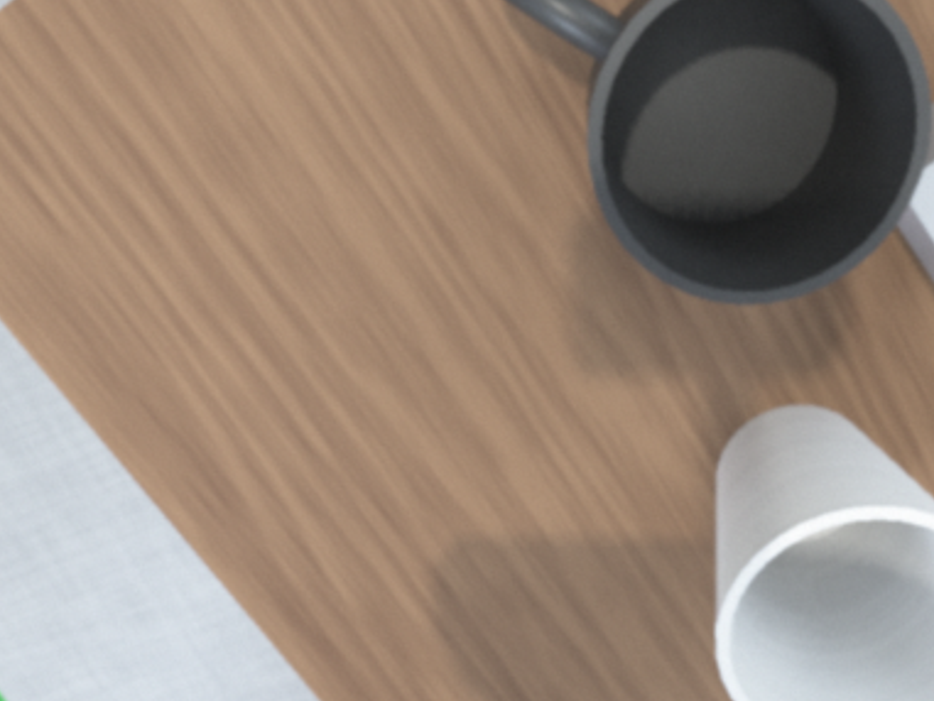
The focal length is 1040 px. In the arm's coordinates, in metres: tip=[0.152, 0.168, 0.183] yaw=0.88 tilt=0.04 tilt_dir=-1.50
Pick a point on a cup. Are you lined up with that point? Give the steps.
Cup: pixel (849, 594)
Where the gripper would land: (598, 350)
Offset right in the image ≈ 0.078 m
Offset up in the image ≈ -0.064 m
Image right, in the arm's axes = (cos(yaw), sin(yaw)) = (cos(0.88), sin(0.88)) = (0.637, 0.771)
Image up, in the arm's axes = (-sin(yaw), cos(yaw)) = (-0.771, 0.637)
Move = offset right × image right + offset up × image up = 0.078 × (0.637, 0.771) + (-0.064) × (-0.771, 0.637) = (0.099, 0.019) m
New position = tip + move = (0.152, 0.168) + (0.099, 0.019) = (0.251, 0.187) m
Length of the move = √(0.099² + 0.019²) = 0.101 m
Lined up (within 0.02 m)? 0.101 ≥ 0.02, so no
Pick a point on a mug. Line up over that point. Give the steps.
Mug: pixel (748, 131)
Where the gripper would land: (598, 350)
Offset right in the image ≈ 0.040 m
Offset up in the image ≈ 0.067 m
Image right, in the arm's axes = (cos(yaw), sin(yaw)) = (cos(0.88), sin(0.88)) = (0.637, 0.771)
Image up, in the arm's axes = (-sin(yaw), cos(yaw)) = (-0.771, 0.637)
Move = offset right × image right + offset up × image up = 0.040 × (0.637, 0.771) + 0.067 × (-0.771, 0.637) = (-0.026, 0.074) m
New position = tip + move = (0.152, 0.168) + (-0.026, 0.074) = (0.126, 0.242) m
Length of the move = √((-0.026)² + 0.074²) = 0.078 m
Lined up before moving (within 0.02 m)? 0.078 ≥ 0.02, so no
